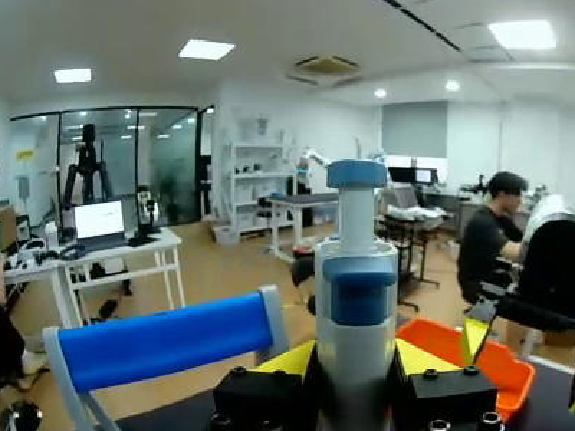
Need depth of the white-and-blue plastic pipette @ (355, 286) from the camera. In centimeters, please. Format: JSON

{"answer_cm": 7.7}

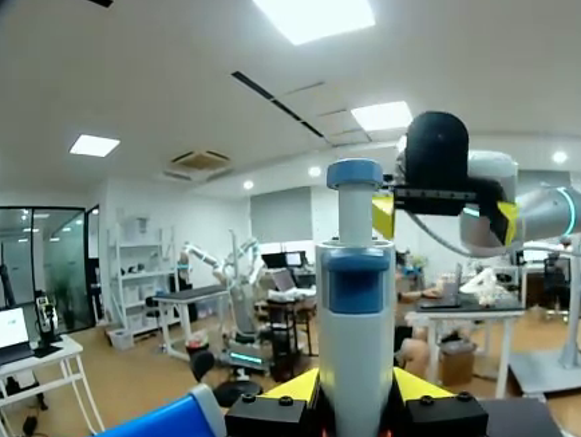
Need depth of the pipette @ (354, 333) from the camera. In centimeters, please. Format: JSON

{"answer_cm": 7.8}

